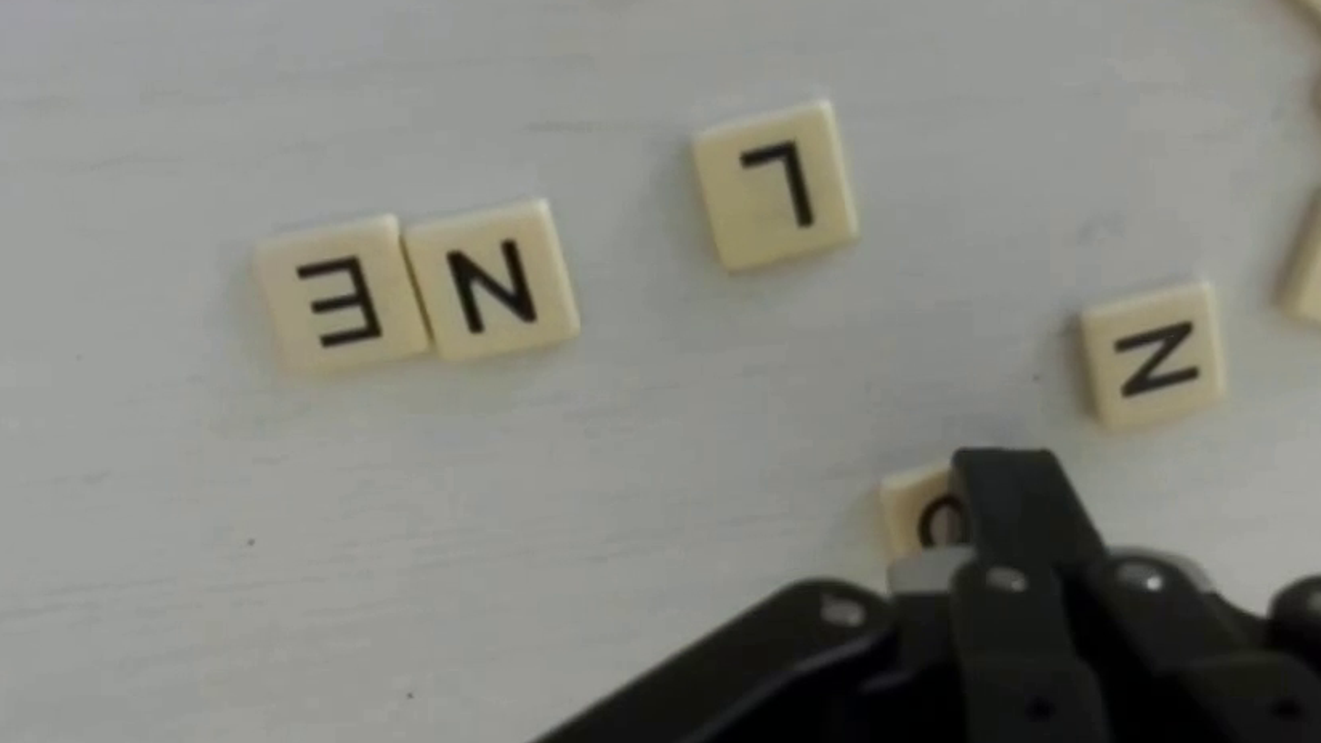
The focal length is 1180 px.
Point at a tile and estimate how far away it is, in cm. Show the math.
Position in the image: (334, 273)
Edges: (270, 315), (409, 280)
Span in the image = √((409 - 270)² + (315 - 280)²) = 143 px
Real span ≈ 1.9 cm
Distance = focal length · real span / span in the image = 1180 · 1.9 / 143 = 15.7 cm
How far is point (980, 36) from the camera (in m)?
0.151
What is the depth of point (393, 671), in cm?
17.7
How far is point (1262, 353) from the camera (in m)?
0.172
